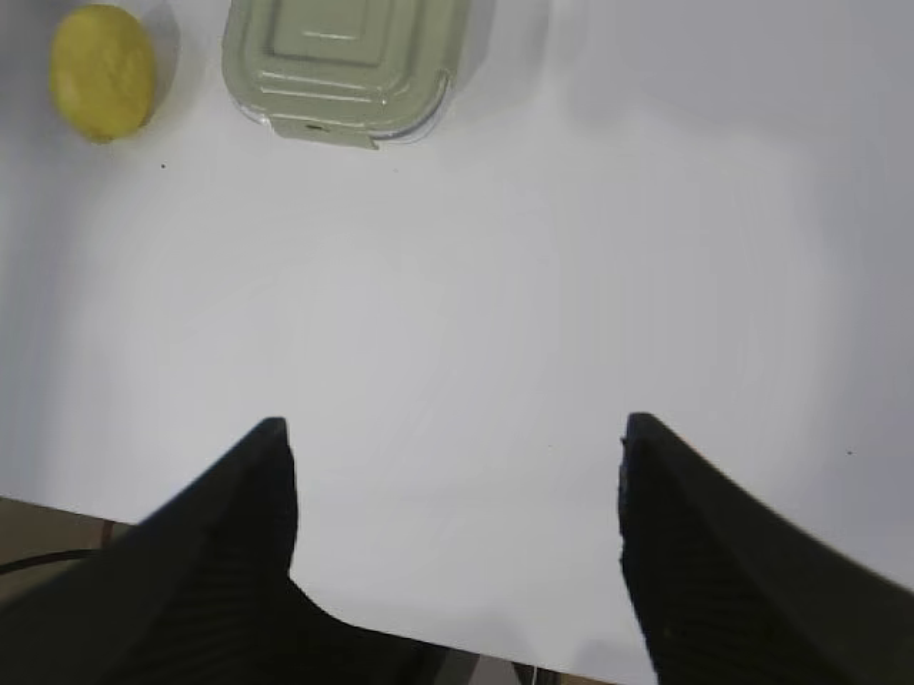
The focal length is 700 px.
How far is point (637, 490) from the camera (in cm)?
10.6
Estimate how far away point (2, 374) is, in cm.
37.4
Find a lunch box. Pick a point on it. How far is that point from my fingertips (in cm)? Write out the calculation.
Where the fingertips would meet: at (453, 463), depth ~ 12.1 cm
Lunch box: at (344, 64), depth ~ 29.7 cm
Forward = object depth - fingertip depth = 29.7 - 12.1 = 17.6 cm
Right of the fingertips ~ -4.7 cm
Down from the fingertips ~ -13.2 cm
Straight-line distance = sqrt(forward**2 + right**2 + down**2) = sqrt(17.6**2 + (-4.7)**2 + (-13.2)**2) = 22.5 cm
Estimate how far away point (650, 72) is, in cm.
33.2
